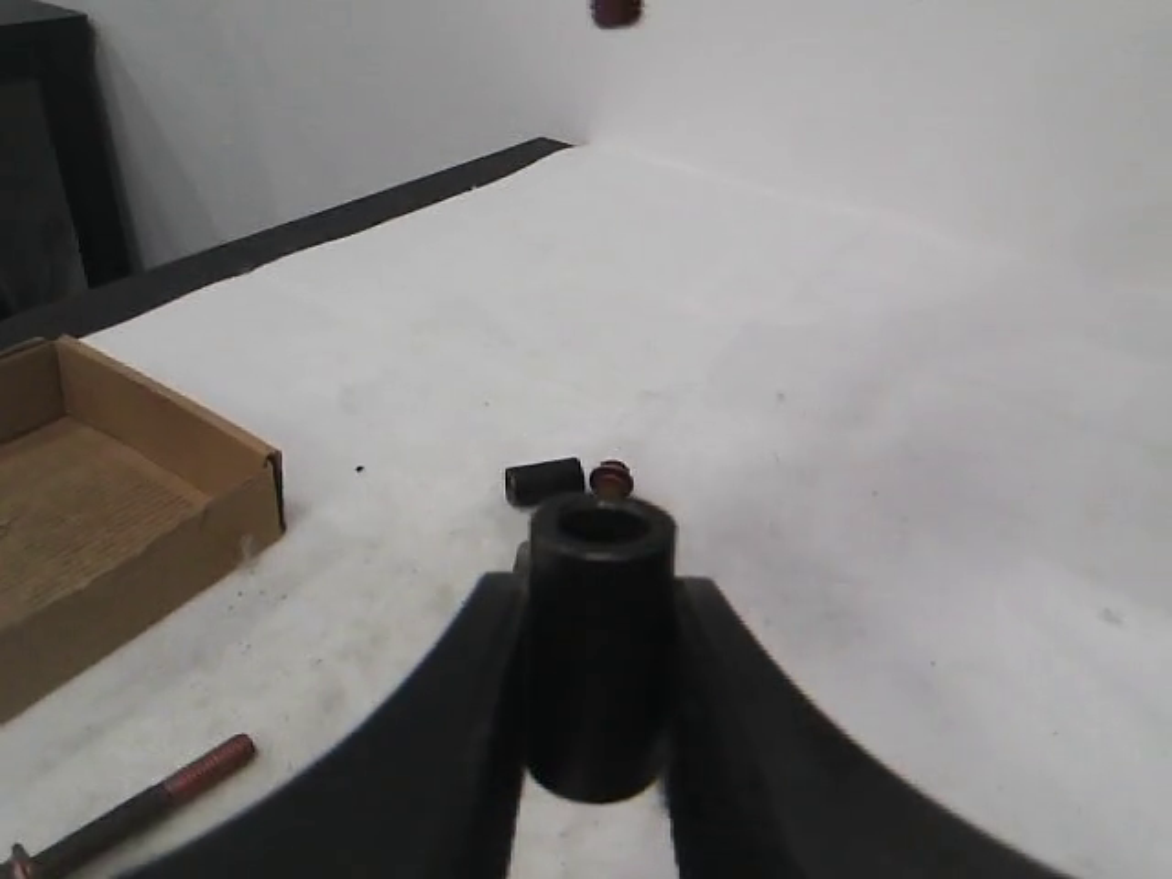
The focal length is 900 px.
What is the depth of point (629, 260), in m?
0.649
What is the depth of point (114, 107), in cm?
133.0
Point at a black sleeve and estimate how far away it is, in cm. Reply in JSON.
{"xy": [601, 705], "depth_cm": 10.3}
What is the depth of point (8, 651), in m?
0.291
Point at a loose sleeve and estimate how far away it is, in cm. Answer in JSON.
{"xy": [544, 482], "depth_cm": 40.5}
